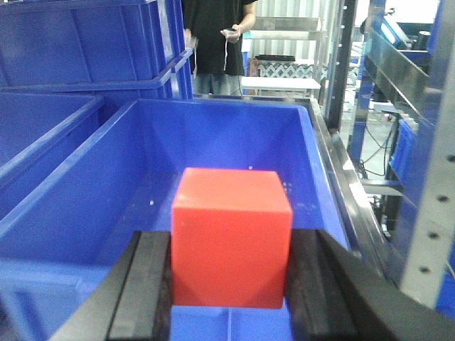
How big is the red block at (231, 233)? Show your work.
Actual size ≈ 4.5 cm
Edges: (229, 305), (233, 170)
Apparent size = √((233 − 229)² + (305 − 170)²) = 135 px
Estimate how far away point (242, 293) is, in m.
0.111
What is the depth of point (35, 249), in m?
0.394
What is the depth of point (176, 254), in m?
0.104
